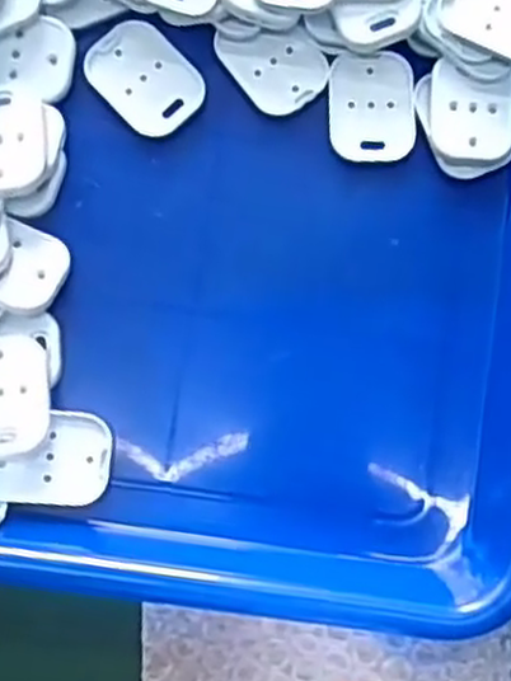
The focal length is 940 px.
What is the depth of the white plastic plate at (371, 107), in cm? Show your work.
Edge pixels: (373, 53), (373, 163)
True span ≈ 3.8 cm
Span in pixels = 163 - 53 = 110 px
Distance = focal length · true span / span in pixels = 940 · 3.8 / 110 = 32.5 cm
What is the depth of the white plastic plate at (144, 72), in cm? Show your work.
Edge pixels: (103, 36), (186, 121)
True span ≈ 4.1 cm
Span in pixels = √((186 - 103)² + (121 - 36)²) = 119 px
Distance = focal length · true span / span in pixels = 940 · 4.1 / 119 = 32.4 cm
